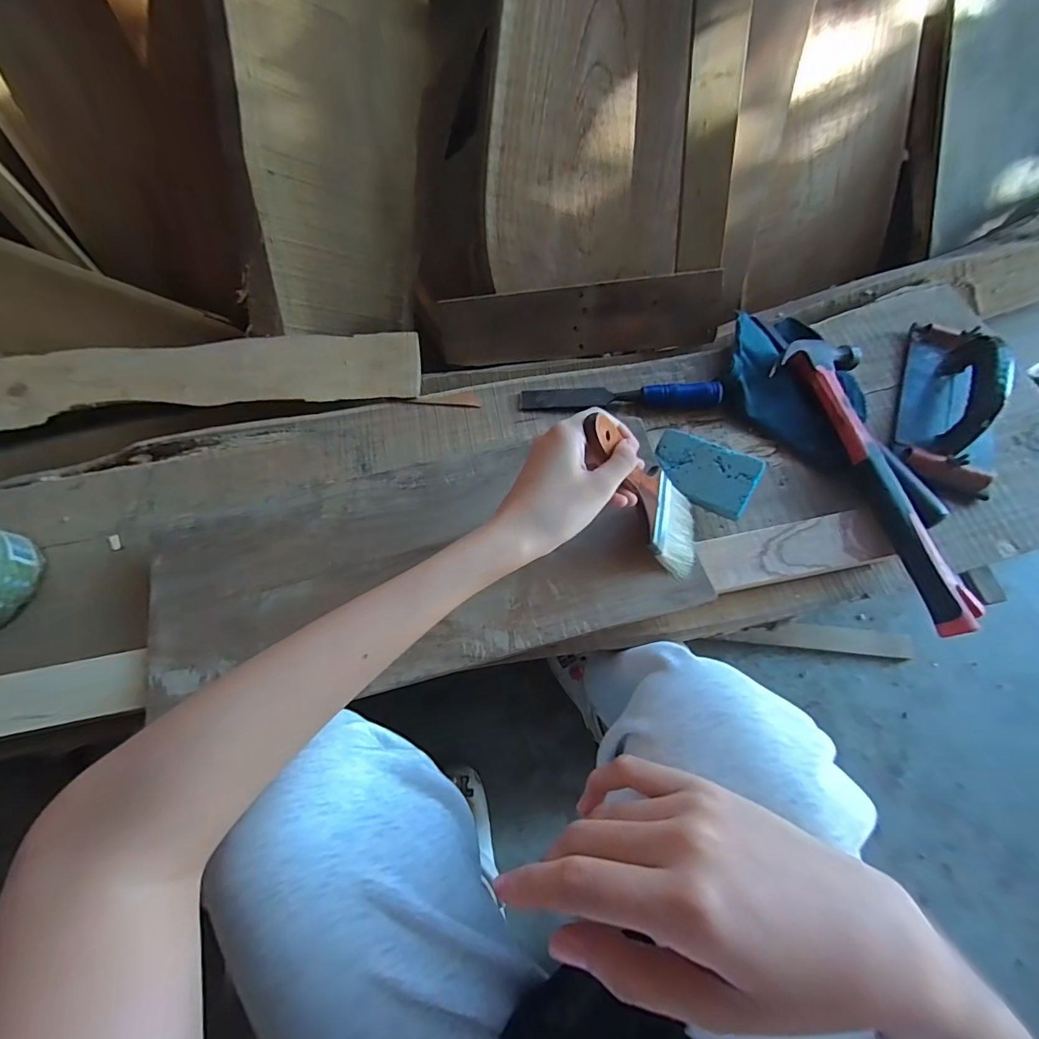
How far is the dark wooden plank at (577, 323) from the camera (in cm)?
58.9
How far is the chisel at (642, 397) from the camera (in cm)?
52.1
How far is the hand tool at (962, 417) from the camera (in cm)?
50.2
